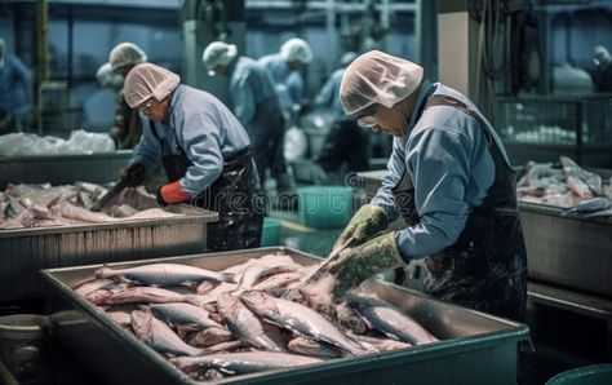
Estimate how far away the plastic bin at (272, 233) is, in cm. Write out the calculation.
Opposite edges: (271, 217), (269, 246)
Physical size ≈ 28.5 cm
Size in the image = √((271 − 269)² + (246 − 217)²) = 29 px
Focal length ≈ 800 px
Distance from the camera = focal length × physical size / size in the image = 800 × 28.5 / 29 = 786.2 cm
